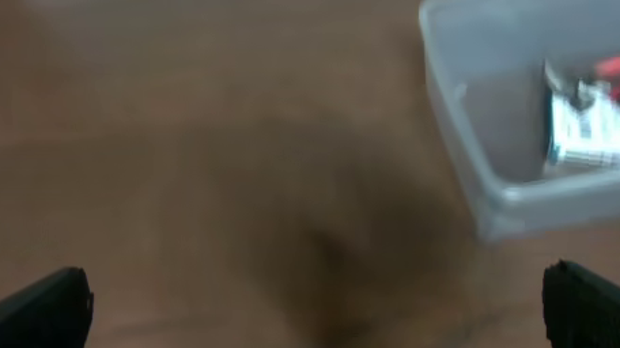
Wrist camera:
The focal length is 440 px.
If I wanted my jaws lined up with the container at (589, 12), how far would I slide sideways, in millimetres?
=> 227 mm to the right.
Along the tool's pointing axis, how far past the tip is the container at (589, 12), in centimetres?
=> 32.2 cm.
